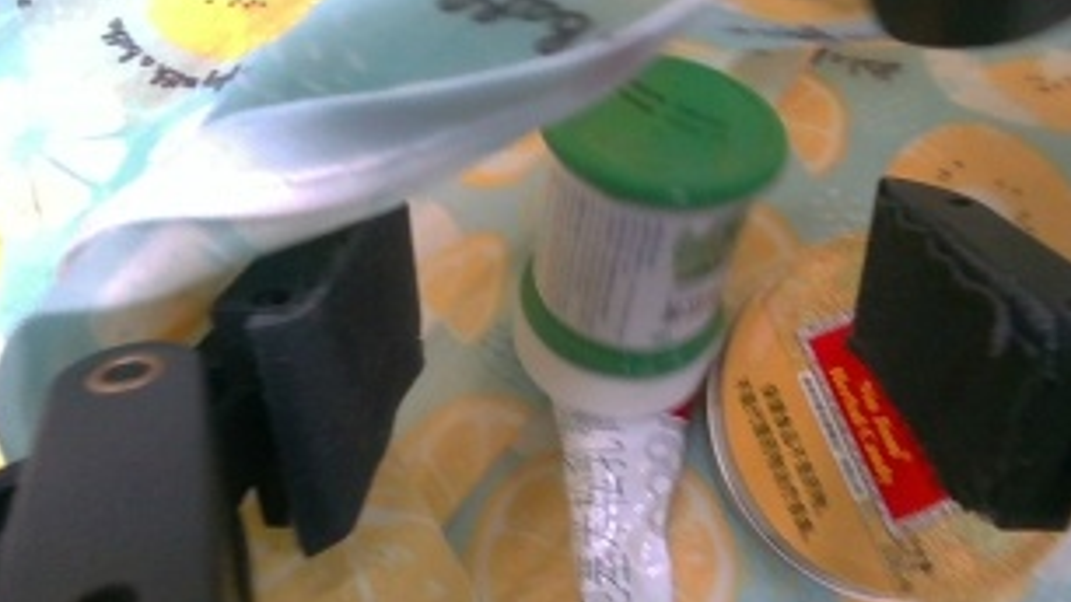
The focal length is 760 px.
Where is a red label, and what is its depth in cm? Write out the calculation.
Pixel: (901, 467)
Edges: (830, 330), (920, 511)
Size in pixels = √((920 - 830)² + (511 - 330)²) = 202 px
Real size ≈ 3.7 cm
Distance = focal length × real size / size in pixels = 760 × 3.7 / 202 = 13.9 cm
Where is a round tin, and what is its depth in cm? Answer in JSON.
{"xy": [841, 502], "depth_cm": 13.8}
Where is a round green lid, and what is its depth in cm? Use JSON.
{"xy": [677, 145], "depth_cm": 11.8}
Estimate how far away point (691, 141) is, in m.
0.118
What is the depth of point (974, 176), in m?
0.182
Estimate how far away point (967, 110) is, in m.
0.187
